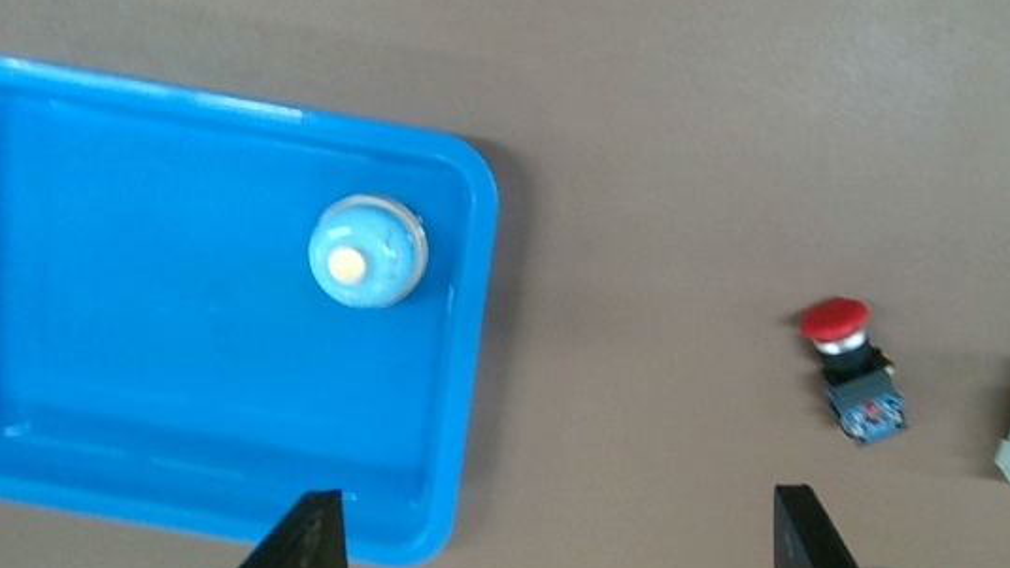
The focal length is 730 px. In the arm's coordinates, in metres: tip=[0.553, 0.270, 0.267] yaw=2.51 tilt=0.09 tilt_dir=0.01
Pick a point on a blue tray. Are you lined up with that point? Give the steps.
Blue tray: pixel (189, 384)
Spot straight below the gripper: (616, 258)
Offset right in the picture ≈ -0.267 m
Offset up in the picture ≈ -0.079 m
Picture right, in the arm's axes = (cos(yaw), sin(yaw)) = (cos(2.51), sin(2.51)) = (-0.807, 0.590)
Picture up, in the arm's axes = (-sin(yaw), cos(yaw)) = (-0.590, -0.807)
Move = offset right × picture right + offset up × picture up = -0.267 × (-0.807, 0.590) + (-0.079) × (-0.590, -0.807) = (0.262, -0.094) m
Goal = tip + move = (0.553, 0.270) + (0.262, -0.094) = (0.815, 0.176) m
Length of the move = √(0.262² + (-0.094)²) = 0.278 m
Lined up (within 0.02 m)? 0.278 ≥ 0.02, so no
